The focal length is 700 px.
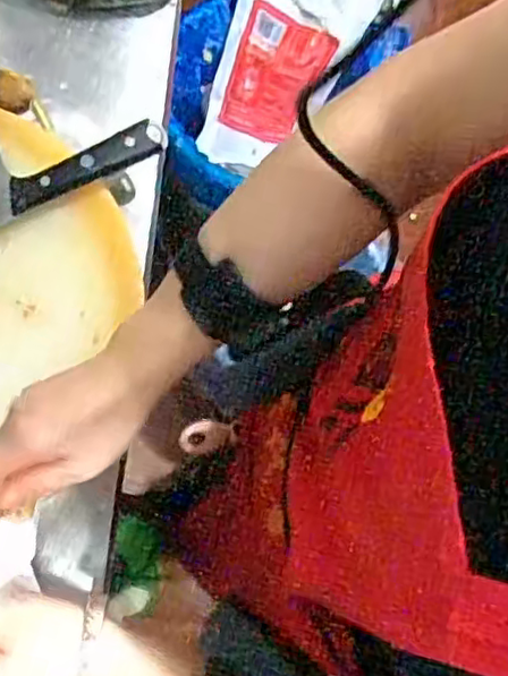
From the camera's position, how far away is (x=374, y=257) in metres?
0.388

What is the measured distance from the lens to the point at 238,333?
0.401m

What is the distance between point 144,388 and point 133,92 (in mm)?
365

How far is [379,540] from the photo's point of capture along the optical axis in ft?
0.917

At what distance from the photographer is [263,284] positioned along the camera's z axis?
0.391m

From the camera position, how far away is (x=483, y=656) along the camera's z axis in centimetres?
22.0

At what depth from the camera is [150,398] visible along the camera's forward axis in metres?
0.403

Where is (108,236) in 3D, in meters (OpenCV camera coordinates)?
(-0.119, -0.081, 0.555)

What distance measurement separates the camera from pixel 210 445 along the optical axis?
638 millimetres

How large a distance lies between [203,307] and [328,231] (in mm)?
78

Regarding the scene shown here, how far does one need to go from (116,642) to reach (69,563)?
0.177 m

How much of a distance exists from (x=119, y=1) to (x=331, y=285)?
38.9 cm

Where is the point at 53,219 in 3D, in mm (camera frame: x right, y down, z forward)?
(-160, -94, 542)

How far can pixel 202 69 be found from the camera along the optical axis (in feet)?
3.745

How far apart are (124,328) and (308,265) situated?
11.3 cm

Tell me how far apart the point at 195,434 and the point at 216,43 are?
0.748 m

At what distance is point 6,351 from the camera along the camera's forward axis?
52.5cm

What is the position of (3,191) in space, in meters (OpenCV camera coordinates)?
(-0.200, -0.116, 0.538)
